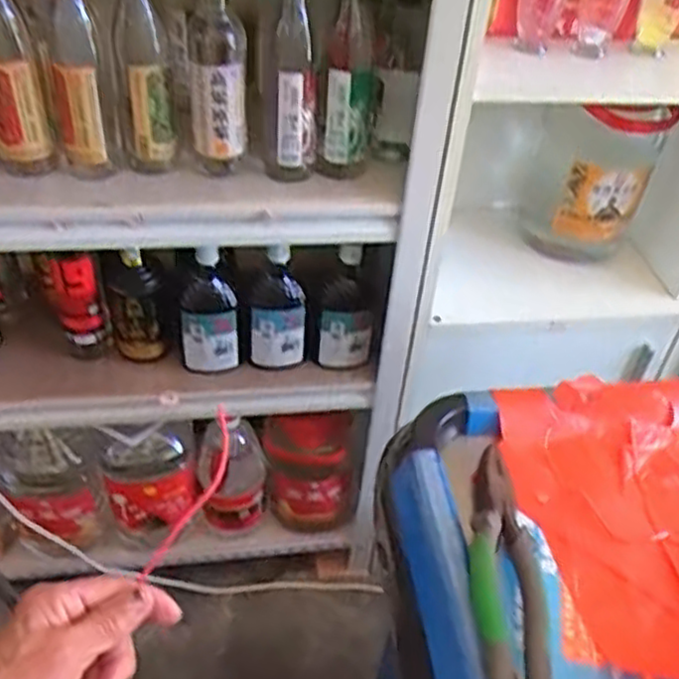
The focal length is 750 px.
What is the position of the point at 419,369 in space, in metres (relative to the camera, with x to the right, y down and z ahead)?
(0.117, 0.044, 1.103)

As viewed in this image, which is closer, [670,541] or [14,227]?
[670,541]

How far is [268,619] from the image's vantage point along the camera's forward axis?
54.93 inches

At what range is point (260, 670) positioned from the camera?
132.3 cm

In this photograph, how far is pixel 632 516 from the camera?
0.580m

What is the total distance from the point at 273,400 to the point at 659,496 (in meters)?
0.660

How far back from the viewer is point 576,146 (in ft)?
3.929

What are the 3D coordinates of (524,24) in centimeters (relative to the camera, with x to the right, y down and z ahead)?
(22.8, -38.9, 92.6)

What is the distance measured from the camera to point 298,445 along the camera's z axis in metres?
1.259

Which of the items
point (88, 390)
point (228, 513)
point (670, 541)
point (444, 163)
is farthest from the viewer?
point (228, 513)

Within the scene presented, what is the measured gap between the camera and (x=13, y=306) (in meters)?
1.212

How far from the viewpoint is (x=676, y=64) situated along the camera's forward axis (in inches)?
39.71

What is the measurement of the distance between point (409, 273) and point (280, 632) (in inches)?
29.43

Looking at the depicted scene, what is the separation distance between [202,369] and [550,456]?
0.628 m

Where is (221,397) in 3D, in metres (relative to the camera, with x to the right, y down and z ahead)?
(-0.174, 0.086, 1.117)

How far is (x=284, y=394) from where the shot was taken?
3.753ft

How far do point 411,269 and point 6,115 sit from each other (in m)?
0.530

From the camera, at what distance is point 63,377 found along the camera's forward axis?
1173mm

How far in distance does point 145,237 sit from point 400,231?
12.41 inches

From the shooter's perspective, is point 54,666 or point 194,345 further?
point 194,345

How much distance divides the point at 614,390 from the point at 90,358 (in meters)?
0.805

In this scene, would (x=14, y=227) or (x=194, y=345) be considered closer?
(x=14, y=227)

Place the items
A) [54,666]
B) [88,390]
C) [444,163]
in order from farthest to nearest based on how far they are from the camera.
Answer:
1. [88,390]
2. [444,163]
3. [54,666]
